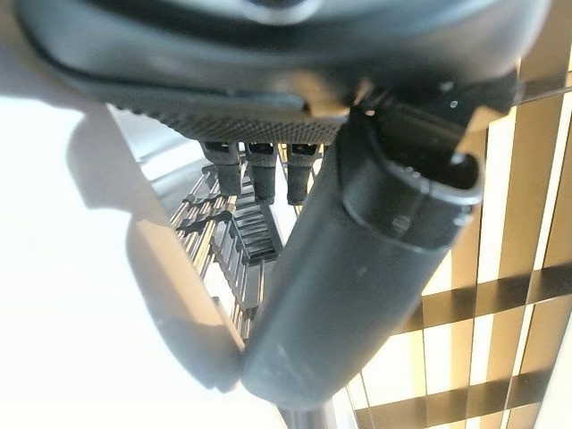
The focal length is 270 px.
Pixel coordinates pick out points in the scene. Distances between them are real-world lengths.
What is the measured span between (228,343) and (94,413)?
41 mm

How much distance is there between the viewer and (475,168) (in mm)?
57

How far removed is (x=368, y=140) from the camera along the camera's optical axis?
0.055 meters

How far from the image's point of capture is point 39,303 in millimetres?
62

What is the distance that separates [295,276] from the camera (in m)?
0.067

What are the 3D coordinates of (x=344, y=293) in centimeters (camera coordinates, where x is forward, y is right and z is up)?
(6.3, 1.1, -1.6)

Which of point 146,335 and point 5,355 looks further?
point 146,335

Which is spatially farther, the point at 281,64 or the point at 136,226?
the point at 136,226

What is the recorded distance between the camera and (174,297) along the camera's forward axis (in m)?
0.088

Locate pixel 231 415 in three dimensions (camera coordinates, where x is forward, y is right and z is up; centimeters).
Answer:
(9.9, -2.4, -6.9)

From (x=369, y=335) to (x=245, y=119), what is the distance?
0.207 ft

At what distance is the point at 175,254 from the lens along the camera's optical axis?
0.091 metres

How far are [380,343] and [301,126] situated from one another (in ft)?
0.204

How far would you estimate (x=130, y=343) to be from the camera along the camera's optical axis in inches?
3.02

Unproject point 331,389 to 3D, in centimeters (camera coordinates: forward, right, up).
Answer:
(8.5, 1.0, -5.1)

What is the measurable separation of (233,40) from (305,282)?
0.169 feet

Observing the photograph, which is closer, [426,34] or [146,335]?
[426,34]

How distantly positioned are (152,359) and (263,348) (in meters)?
0.033

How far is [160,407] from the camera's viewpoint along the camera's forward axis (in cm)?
8.3

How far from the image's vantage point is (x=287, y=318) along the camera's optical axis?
72 millimetres

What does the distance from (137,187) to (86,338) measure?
42mm
